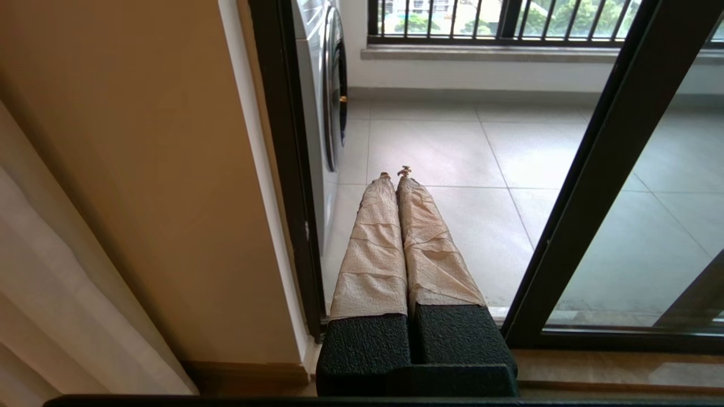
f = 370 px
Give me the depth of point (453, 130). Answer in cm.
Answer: 186 cm
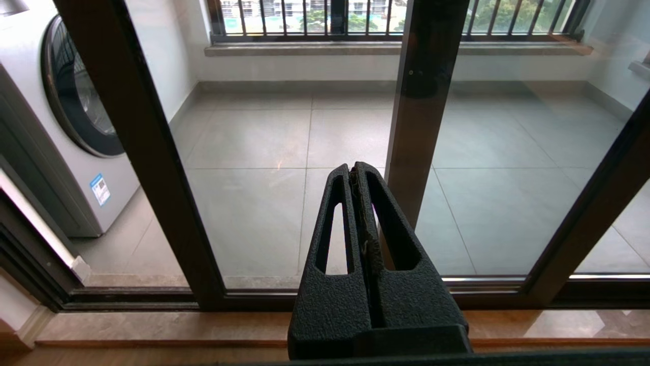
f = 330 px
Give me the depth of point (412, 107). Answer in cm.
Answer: 52 cm
